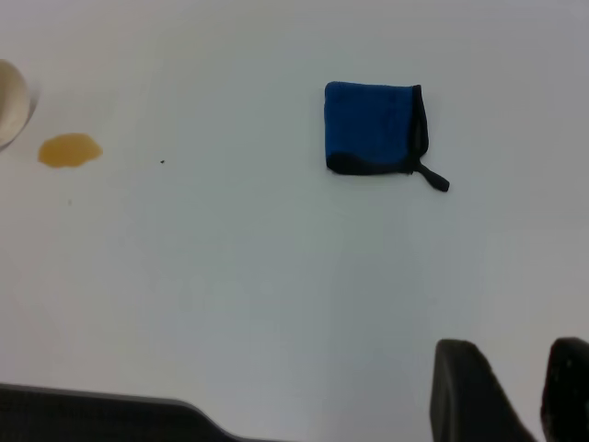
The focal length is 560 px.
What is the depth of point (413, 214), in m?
0.56
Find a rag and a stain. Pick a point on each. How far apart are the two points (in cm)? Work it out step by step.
Rag: at (373, 127), depth ≈ 59.8 cm
Stain: at (69, 151), depth ≈ 59.5 cm
Gap in the image plane ≈ 32.2 cm
Depth gap = 59.8 - 59.5 = 0.3 cm
Distance = √(gap in the image plane² + depth gap²) = √(32.2² + 0.3²) = 32.2 cm
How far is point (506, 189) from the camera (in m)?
0.58
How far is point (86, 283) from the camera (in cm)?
51.6
